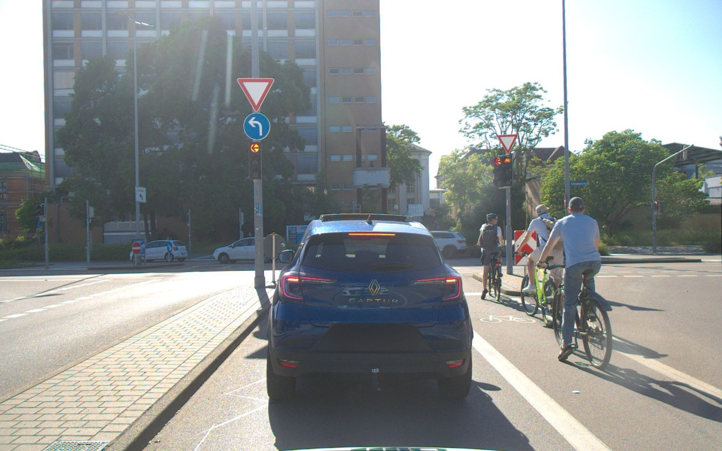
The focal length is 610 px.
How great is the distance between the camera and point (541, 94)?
6929 centimetres

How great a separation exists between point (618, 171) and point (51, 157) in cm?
6787

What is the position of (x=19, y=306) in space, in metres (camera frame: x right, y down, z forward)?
(-7.32, 1.70, 12.79)

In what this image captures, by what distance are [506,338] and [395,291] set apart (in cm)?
399

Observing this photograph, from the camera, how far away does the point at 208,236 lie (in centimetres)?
6284

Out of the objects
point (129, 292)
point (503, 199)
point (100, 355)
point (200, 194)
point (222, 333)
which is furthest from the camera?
point (200, 194)

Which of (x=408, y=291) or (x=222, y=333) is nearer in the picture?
(x=408, y=291)

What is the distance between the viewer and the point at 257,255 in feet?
113

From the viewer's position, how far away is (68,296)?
14680mm

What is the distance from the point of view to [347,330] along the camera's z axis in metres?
4.76

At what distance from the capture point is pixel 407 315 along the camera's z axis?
15.9 feet

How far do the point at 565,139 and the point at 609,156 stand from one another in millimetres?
20470

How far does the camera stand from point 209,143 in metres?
49.8

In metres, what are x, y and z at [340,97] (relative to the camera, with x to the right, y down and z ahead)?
(-3.52, -15.61, 79.69)

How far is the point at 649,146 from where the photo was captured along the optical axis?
139 feet

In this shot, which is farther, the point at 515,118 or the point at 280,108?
the point at 515,118

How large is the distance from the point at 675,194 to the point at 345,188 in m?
41.2

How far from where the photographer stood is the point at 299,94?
55955 millimetres

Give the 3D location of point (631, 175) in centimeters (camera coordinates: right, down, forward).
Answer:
(1837, -308, 4205)

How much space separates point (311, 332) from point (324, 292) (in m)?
0.32

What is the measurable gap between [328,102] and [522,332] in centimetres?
7304

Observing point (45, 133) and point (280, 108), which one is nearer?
point (280, 108)

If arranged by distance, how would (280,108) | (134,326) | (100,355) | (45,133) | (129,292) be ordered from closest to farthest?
(100,355), (134,326), (129,292), (280,108), (45,133)
